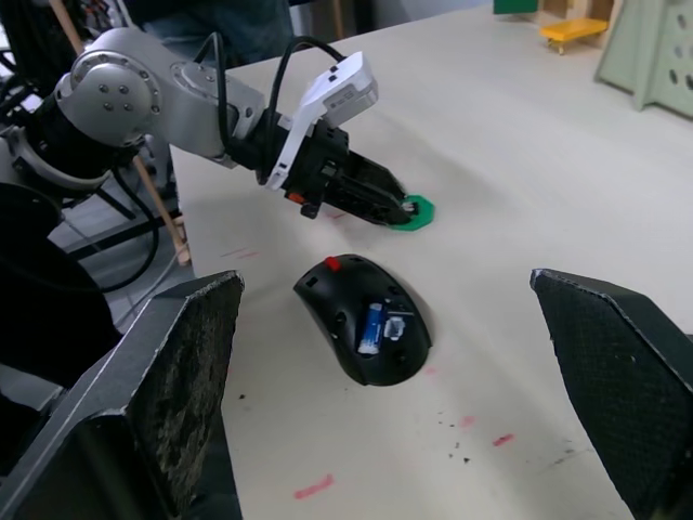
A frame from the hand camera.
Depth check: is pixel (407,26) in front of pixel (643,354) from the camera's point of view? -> No
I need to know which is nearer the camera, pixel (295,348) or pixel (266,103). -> pixel (295,348)
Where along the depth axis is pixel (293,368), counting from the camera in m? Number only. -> 0.270
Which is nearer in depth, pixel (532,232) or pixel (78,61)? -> pixel (78,61)
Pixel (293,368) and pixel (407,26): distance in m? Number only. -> 0.716
